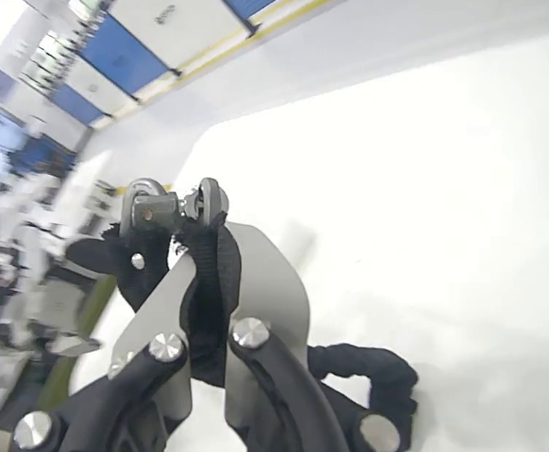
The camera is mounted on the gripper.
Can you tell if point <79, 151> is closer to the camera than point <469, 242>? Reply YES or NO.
NO
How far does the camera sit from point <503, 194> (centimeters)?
29.7
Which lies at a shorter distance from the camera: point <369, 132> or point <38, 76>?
point <369, 132>
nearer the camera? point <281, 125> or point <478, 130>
point <478, 130>
